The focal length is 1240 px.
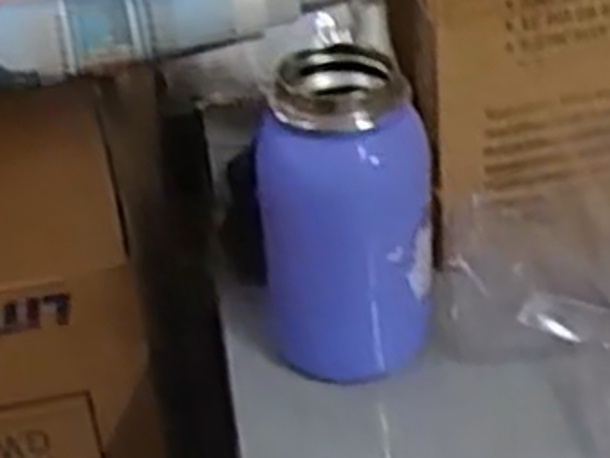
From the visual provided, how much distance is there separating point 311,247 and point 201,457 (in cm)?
39.4

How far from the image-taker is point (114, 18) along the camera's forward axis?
53.3 cm

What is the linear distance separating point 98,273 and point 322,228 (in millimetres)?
193

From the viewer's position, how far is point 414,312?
1.815 ft

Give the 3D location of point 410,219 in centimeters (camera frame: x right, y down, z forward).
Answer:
(4.5, -0.4, 52.7)

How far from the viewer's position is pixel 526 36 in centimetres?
57.2

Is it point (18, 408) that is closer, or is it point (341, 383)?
point (341, 383)

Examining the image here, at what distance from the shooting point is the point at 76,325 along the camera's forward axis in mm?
706

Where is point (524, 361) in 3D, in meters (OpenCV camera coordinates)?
(0.100, 0.060, 0.561)

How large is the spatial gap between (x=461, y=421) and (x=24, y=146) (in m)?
0.25

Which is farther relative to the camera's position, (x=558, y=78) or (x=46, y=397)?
(x=46, y=397)

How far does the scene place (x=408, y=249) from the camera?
532 millimetres

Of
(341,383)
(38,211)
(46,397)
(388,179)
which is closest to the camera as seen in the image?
(388,179)

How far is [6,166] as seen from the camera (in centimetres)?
60.8

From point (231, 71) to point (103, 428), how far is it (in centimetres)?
23.3

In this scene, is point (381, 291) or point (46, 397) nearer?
point (381, 291)

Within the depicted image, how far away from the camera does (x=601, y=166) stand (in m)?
0.62

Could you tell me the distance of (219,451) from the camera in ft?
2.95

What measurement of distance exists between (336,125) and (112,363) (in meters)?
0.29

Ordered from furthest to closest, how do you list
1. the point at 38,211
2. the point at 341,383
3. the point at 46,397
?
the point at 46,397 > the point at 38,211 > the point at 341,383

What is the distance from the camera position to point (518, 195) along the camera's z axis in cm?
61.9

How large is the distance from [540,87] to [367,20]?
90 millimetres

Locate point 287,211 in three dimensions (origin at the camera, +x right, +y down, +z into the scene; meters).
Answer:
(-0.007, -0.007, 0.536)
